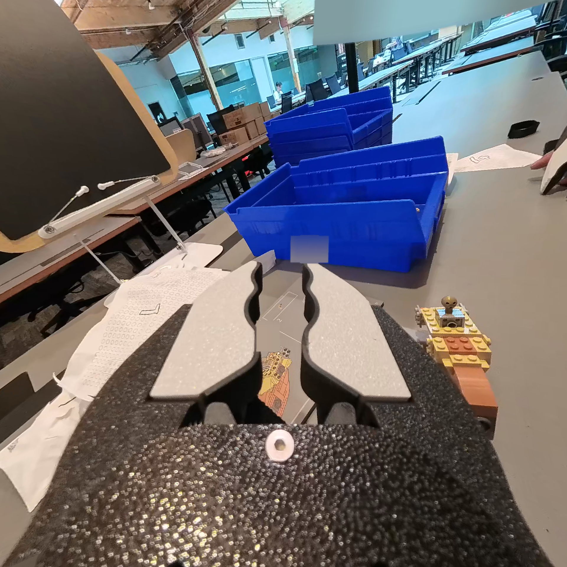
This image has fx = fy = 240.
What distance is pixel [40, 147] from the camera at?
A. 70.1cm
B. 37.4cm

B. 37.4cm

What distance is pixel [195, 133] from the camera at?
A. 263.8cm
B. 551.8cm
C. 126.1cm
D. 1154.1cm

A. 263.8cm

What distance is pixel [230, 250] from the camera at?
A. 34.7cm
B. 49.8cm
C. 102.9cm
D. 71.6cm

B. 49.8cm

